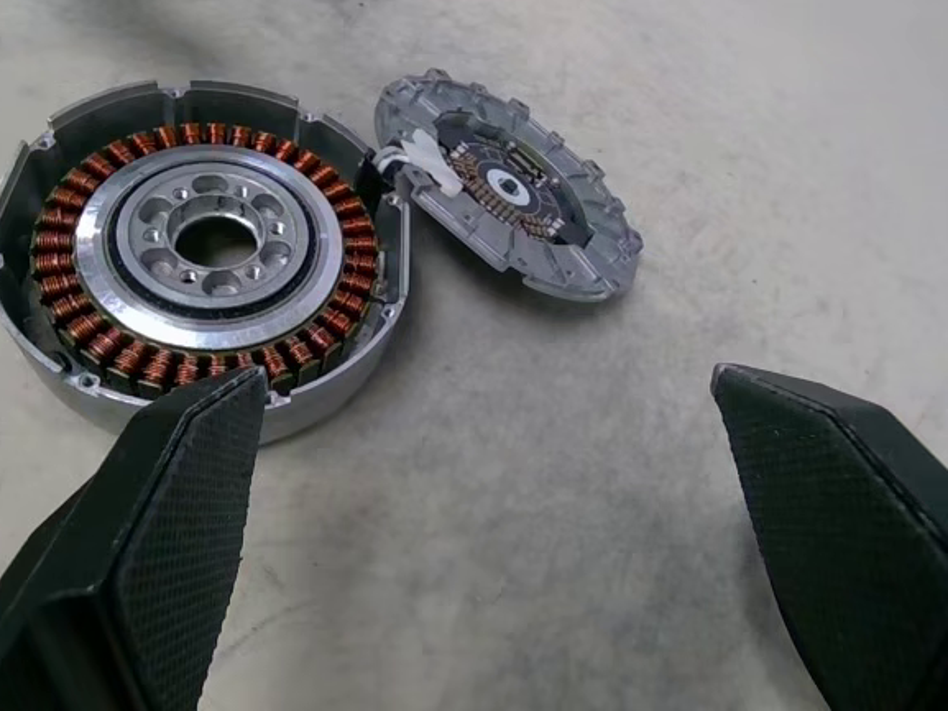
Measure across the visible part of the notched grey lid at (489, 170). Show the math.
Physical size ≈ 8.9 cm
Edge pixels: (388, 87), (630, 285)
Size in pixels = √((630 − 388)² + (285 − 87)²) = 313 px
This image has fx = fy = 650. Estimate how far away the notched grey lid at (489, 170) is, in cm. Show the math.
Distance from the camera = focal length × physical size ÷ size in pixels = 650 × 8.9 ÷ 313 = 18.5 cm
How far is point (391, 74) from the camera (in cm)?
21.8
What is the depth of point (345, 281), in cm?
14.9
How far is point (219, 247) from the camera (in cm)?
16.2
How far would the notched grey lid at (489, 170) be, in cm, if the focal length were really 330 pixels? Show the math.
Distance from the camera = focal length × physical size ÷ size in pixels = 330 × 8.9 ÷ 313 = 9.4 cm
